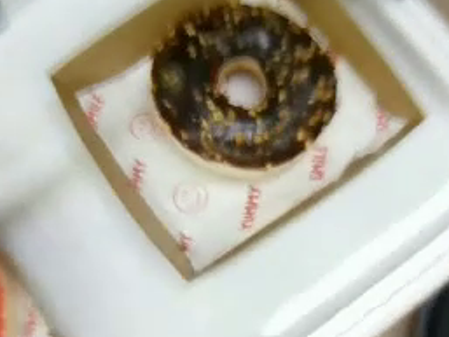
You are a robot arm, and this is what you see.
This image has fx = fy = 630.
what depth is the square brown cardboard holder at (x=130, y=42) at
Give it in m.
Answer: 0.325 m.
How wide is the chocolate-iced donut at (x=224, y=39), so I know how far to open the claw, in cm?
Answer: 8.8 cm.
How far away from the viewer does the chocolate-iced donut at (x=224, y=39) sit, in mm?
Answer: 306 mm.
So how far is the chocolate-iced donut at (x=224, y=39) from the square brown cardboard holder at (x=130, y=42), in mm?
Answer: 51 mm.
